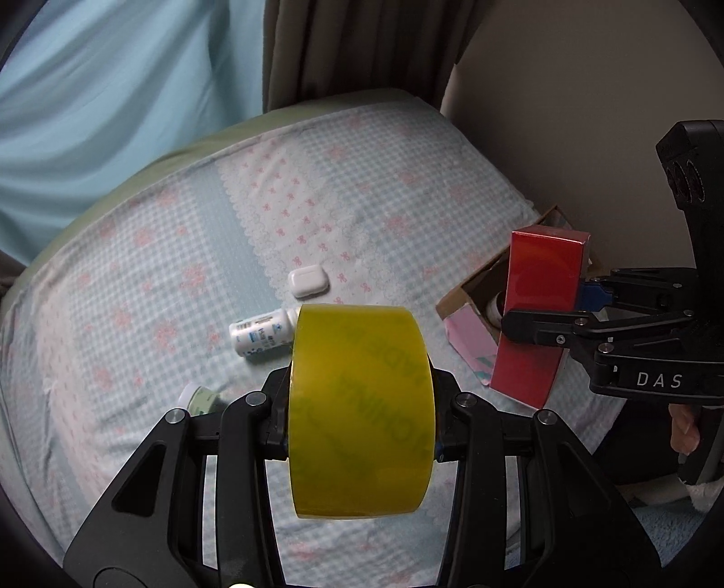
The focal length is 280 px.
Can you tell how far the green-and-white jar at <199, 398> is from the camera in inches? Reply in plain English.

The distance from the camera to the green-and-white jar at <199, 398> is 11.3 inches.

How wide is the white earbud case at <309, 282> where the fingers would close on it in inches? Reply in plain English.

The white earbud case at <309, 282> measures 2.4 inches across.

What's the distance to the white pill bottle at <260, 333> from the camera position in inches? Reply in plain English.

The scene depth at the white pill bottle at <260, 333> is 13.6 inches.

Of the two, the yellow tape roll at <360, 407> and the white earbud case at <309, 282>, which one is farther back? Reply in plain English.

Of the pair the yellow tape roll at <360, 407> and the white earbud case at <309, 282>, the one farther out is the white earbud case.

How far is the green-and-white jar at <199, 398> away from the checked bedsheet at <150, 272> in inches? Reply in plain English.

The green-and-white jar at <199, 398> and the checked bedsheet at <150, 272> sit about 10.0 inches from each other.

